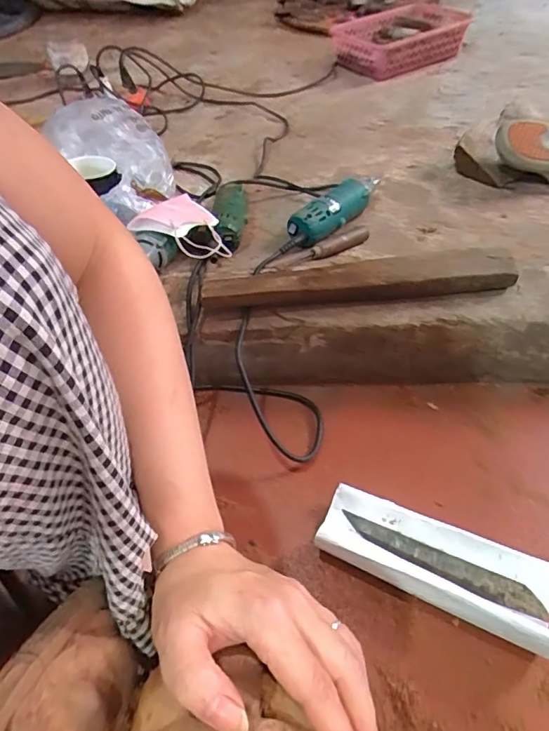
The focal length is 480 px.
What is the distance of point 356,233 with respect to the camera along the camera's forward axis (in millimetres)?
702

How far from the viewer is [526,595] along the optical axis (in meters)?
0.426

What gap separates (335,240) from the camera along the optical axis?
0.671 metres

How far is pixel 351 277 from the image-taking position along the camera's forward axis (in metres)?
0.555

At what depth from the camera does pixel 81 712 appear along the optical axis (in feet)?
0.779

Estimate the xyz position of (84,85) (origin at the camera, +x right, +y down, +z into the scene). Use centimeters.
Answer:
(-41.4, -61.1, 105.6)

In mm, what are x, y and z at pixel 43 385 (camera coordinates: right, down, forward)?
(-85, 7, 178)

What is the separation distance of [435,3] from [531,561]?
162.4cm

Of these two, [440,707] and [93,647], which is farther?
[440,707]

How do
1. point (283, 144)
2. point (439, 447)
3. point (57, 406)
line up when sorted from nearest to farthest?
point (57, 406)
point (439, 447)
point (283, 144)

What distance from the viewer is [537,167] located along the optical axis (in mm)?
846

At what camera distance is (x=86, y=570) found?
1.024ft

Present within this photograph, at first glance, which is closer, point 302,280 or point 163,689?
point 163,689

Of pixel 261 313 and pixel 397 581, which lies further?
pixel 261 313

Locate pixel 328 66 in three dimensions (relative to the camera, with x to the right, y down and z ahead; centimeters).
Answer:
(14.9, -81.6, 132.3)

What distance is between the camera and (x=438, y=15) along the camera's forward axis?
58.96 inches

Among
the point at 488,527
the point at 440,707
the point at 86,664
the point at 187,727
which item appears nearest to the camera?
the point at 187,727

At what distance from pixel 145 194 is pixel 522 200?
2.055 feet

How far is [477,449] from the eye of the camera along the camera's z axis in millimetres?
547

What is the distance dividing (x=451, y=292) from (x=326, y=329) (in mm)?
154

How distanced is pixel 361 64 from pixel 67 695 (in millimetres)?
1405

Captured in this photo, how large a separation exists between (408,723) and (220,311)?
433mm

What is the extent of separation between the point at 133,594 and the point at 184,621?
37 millimetres
